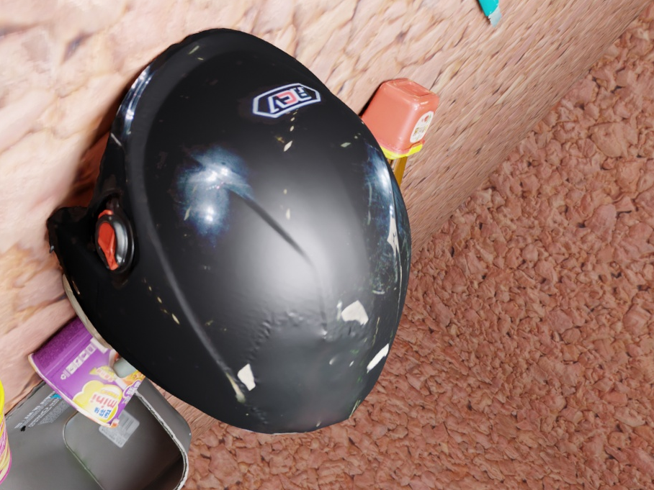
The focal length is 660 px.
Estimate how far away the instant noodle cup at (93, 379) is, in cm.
66.7
